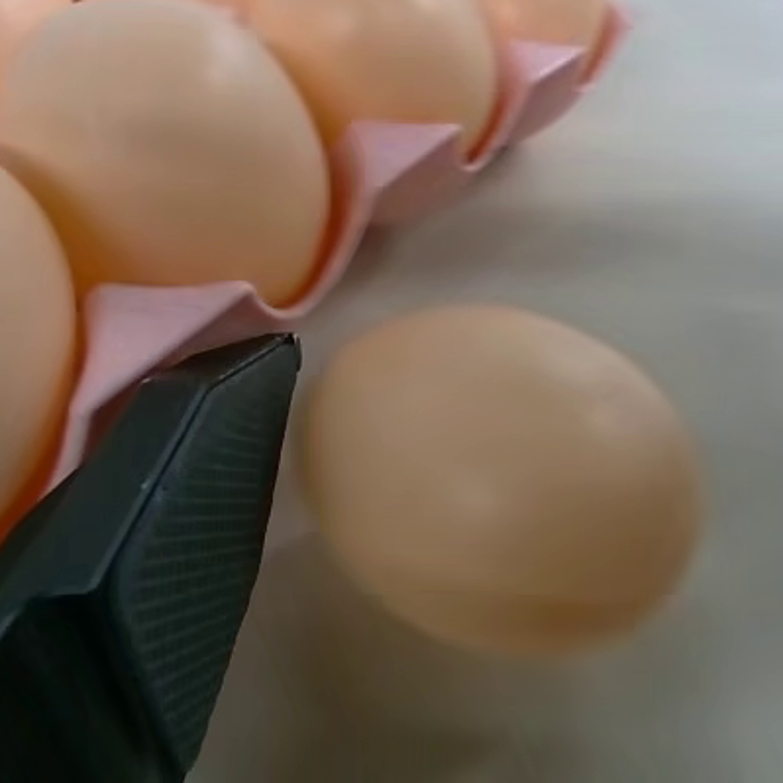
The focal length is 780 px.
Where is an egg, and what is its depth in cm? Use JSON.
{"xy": [501, 479], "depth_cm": 7.9}
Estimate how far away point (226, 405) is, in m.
0.076
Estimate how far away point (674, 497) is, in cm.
8.9
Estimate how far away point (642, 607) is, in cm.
8.6
